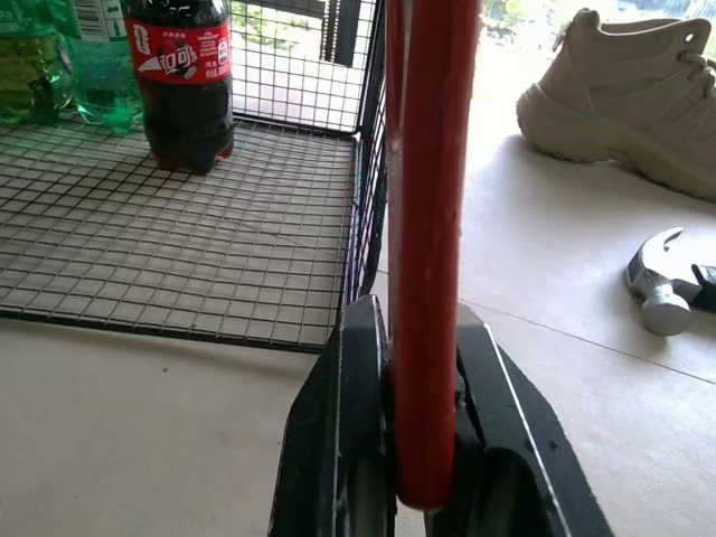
The camera is separated from the point at column 194, row 352 by 19.2 centimetres.
Looking at the point at column 102, row 459 and the point at column 204, row 201, the camera sits closer to the point at column 102, row 459.
From the lens, the point at column 227, row 374 is about 18.6 centimetres away.
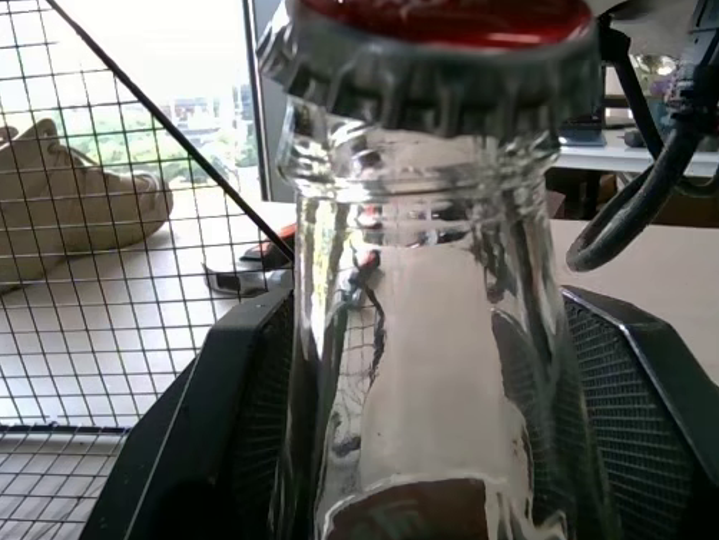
The camera is separated from the point at column 620, row 451 by 6.7 centimetres.
From the lens, the point at column 665, row 450 is about 6.1 centimetres away.
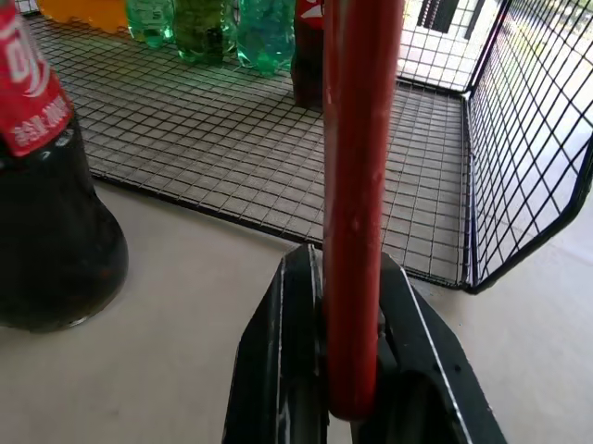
The camera is separated from the point at column 246, row 197 by 20.7 centimetres.
From the lens, the point at column 483, row 232 is about 20.2 centimetres away.
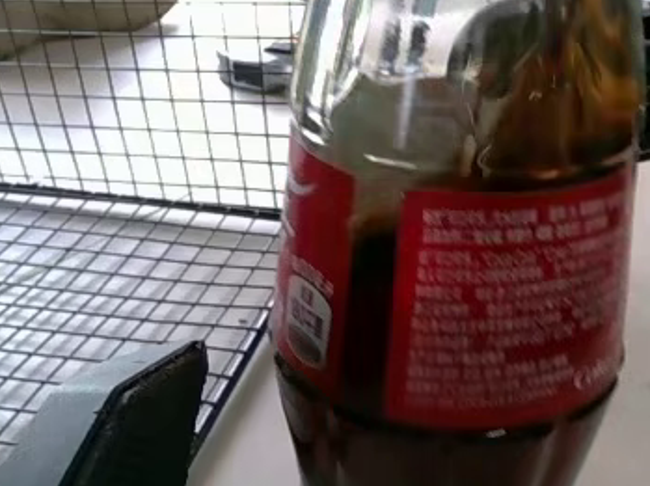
The camera is separated from the point at column 300, row 408 by 10.4 centimetres.
From the lens, the point at column 131, row 457 is about 7.6 centimetres away.
